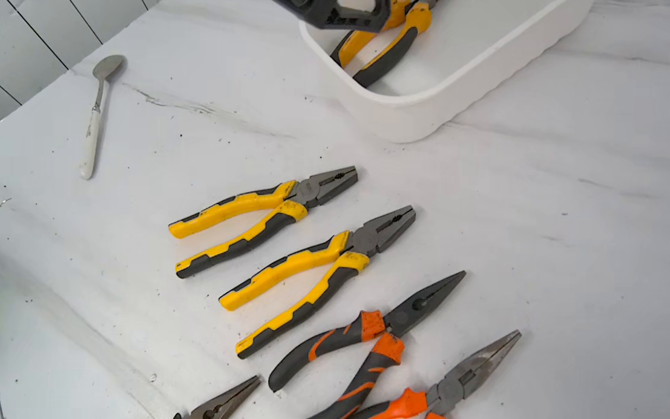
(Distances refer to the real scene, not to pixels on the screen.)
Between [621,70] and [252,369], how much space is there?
0.381 metres

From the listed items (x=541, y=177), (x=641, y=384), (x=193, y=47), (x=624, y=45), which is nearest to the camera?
(x=641, y=384)

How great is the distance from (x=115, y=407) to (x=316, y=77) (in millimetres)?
350

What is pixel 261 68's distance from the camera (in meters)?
0.462

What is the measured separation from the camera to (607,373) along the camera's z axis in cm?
27.4

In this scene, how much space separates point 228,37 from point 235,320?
32.5 centimetres

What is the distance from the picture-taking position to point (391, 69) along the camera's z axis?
0.424m

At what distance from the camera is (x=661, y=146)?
1.138ft

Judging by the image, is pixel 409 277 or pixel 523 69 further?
pixel 523 69

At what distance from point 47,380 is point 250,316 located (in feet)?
0.647

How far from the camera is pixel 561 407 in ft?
0.877

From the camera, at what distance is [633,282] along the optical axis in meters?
0.300

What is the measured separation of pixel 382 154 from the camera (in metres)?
0.384

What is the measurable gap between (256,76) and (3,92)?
0.386 meters

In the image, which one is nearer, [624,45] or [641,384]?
[641,384]

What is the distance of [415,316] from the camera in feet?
0.968

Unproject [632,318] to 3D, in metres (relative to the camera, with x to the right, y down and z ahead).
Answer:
(0.195, 0.070, 0.289)

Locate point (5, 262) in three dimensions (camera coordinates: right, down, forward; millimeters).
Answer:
(-353, 52, 392)

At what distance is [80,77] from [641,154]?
0.594 meters

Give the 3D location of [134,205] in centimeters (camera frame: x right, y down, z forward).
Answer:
(-20.8, -0.3, 40.1)

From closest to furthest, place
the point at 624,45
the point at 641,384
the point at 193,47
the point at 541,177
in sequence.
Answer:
the point at 641,384, the point at 541,177, the point at 624,45, the point at 193,47

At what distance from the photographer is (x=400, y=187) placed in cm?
36.5
